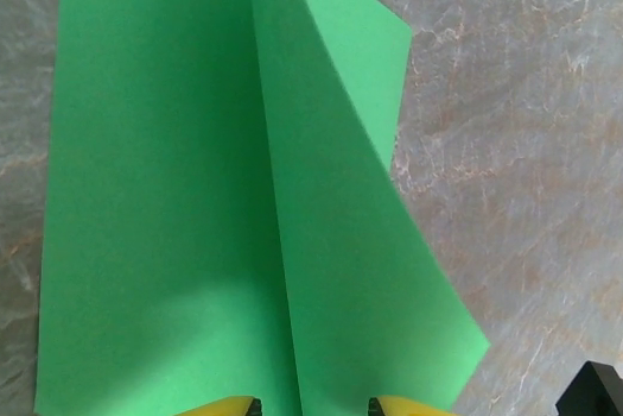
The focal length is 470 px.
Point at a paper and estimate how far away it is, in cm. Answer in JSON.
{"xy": [236, 251], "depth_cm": 10.7}
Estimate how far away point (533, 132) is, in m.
0.221
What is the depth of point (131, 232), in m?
0.091
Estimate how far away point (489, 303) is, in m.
0.232
